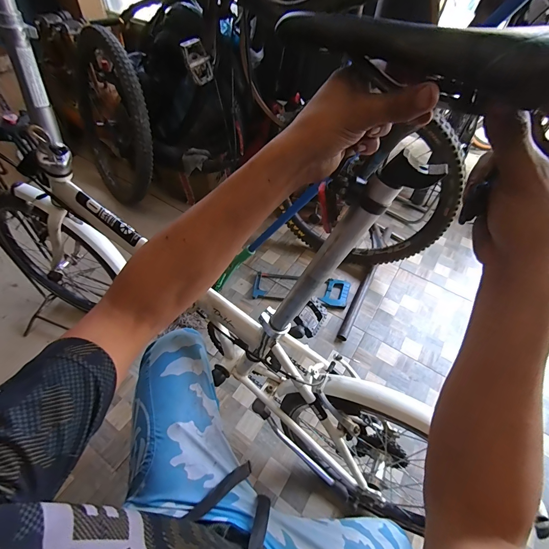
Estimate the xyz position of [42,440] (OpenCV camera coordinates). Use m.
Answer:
(-0.160, 0.115, 0.206)

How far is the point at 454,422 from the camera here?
281 mm

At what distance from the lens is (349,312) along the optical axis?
3.706ft

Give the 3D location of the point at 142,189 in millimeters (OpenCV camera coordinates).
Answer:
(-550, -354, 1242)

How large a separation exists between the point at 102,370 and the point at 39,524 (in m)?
0.100

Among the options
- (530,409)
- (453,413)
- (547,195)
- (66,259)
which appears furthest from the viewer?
(66,259)

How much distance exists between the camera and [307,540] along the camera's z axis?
0.535m

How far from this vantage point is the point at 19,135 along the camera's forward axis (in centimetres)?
61.7

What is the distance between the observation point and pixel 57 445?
8.40 inches

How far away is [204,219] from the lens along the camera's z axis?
0.290 metres

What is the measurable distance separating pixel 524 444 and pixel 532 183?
0.203 m

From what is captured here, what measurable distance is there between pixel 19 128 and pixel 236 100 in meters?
0.755

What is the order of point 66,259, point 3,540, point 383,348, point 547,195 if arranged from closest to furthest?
point 3,540
point 547,195
point 66,259
point 383,348

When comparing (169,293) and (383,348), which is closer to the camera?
(169,293)

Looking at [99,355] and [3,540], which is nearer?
[3,540]

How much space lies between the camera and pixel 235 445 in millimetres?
849

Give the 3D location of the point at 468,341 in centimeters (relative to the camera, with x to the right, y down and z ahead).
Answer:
(18.1, 6.3, 27.8)

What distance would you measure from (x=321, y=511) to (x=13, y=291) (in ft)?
4.093

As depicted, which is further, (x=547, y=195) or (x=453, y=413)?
(x=453, y=413)

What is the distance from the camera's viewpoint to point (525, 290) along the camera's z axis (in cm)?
23.0

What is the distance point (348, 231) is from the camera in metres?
0.350

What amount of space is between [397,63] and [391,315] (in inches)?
39.74

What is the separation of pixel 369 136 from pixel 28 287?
51.24 inches
